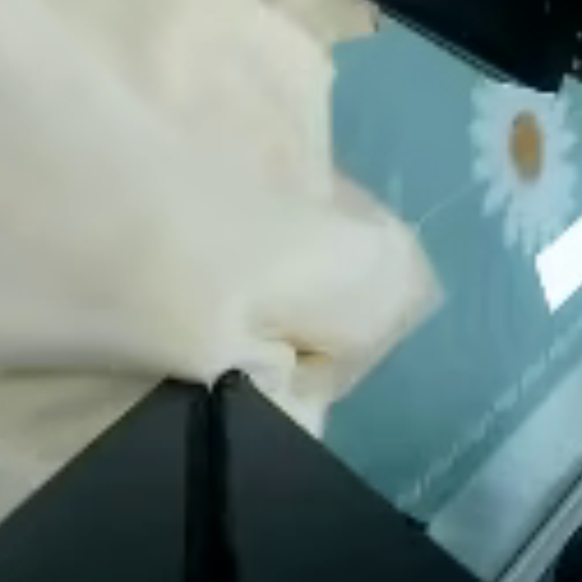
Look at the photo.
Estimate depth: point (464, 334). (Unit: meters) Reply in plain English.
The estimated depth of point (464, 334) from the camera is 0.591 meters.

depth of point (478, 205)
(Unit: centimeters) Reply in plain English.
The estimated depth of point (478, 205) from the camera is 60.3 centimeters.

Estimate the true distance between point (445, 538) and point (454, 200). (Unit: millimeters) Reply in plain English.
A straight line from point (445, 538) to point (454, 200) would be 173 millimeters long.

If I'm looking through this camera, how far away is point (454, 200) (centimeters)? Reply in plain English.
Along the camera's viewing axis, point (454, 200) is 58.5 centimeters out.

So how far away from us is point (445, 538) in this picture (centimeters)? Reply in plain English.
Looking through the camera, point (445, 538) is about 57.5 centimeters away.

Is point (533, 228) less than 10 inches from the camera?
No

